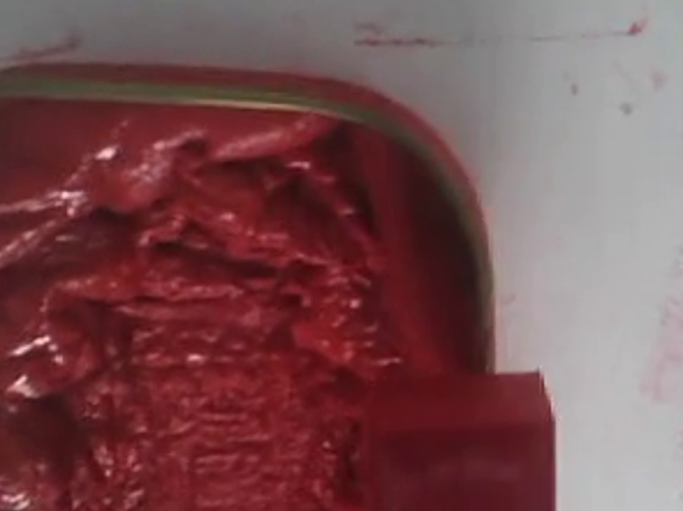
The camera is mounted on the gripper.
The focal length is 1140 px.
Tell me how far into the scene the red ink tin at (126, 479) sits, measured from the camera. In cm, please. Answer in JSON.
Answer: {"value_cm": 16.9}
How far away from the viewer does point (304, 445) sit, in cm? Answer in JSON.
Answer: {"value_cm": 16.6}
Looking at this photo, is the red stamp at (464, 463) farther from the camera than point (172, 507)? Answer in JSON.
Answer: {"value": false}
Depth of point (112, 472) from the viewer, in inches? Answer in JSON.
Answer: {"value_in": 6.6}
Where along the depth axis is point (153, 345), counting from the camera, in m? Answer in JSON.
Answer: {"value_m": 0.164}
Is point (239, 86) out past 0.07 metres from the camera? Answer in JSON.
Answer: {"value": true}
